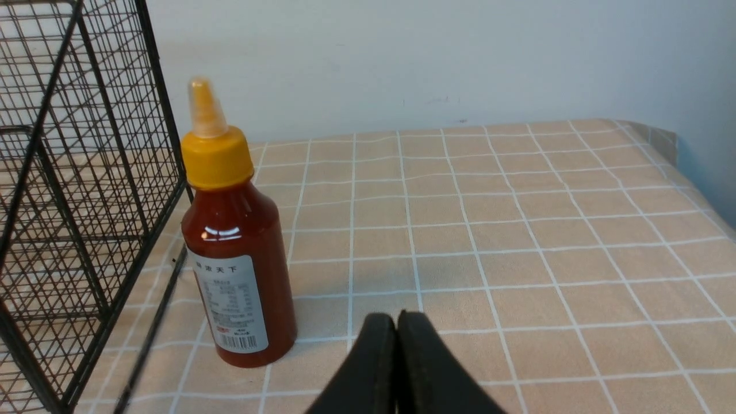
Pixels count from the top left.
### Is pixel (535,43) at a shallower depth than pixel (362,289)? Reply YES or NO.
NO

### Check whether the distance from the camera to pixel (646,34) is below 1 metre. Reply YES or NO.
YES

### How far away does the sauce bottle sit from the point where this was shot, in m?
In camera coordinates, the sauce bottle has a depth of 0.265 metres.

